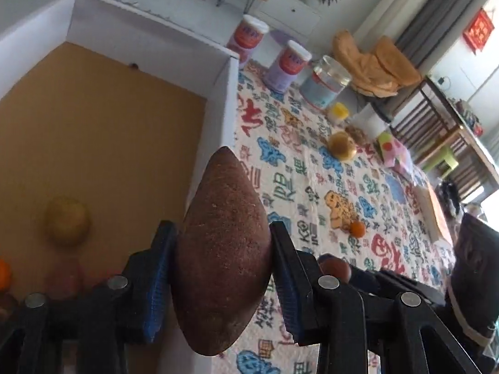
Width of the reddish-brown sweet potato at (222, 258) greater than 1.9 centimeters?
yes

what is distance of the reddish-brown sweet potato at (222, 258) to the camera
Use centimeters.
9.0

